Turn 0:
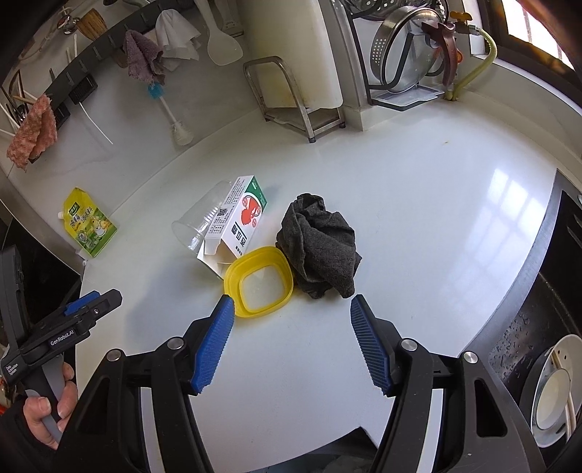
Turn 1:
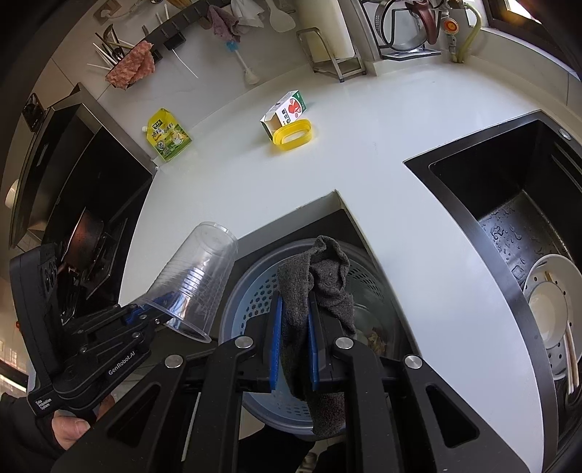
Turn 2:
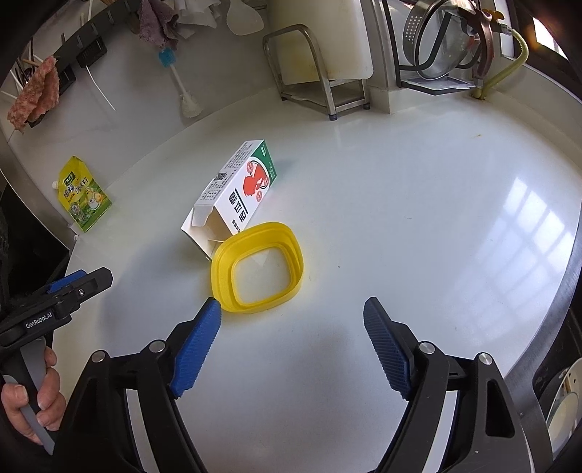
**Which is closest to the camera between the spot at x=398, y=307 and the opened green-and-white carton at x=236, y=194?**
The spot at x=398, y=307 is in front.

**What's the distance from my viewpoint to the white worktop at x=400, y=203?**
Depth: 17.9 centimeters.

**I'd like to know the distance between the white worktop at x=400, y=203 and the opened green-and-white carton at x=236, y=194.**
Close to 14.5 centimeters.

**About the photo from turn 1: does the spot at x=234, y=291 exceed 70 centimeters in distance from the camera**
no

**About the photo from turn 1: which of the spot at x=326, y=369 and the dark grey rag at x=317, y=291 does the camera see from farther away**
Looks like the dark grey rag at x=317, y=291.

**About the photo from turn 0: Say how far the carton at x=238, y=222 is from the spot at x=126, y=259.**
The distance is about 30.4 centimeters.

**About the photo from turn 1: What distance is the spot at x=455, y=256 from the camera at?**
Approximately 16.5 centimeters.

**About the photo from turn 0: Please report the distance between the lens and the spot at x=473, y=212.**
The spot at x=473, y=212 sits about 19.5 centimeters away.

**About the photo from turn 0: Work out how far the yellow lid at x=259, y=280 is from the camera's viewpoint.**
Around 23.6 centimeters.

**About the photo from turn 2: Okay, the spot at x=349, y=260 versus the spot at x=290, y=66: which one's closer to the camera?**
The spot at x=349, y=260, by the look of it.

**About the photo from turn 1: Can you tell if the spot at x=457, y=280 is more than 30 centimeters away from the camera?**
no

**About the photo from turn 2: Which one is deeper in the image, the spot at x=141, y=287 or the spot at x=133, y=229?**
Looks like the spot at x=133, y=229.

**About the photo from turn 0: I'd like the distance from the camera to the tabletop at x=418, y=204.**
Its depth is about 22.7 centimeters.

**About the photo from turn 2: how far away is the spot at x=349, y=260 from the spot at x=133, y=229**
I get 32.4 centimeters.

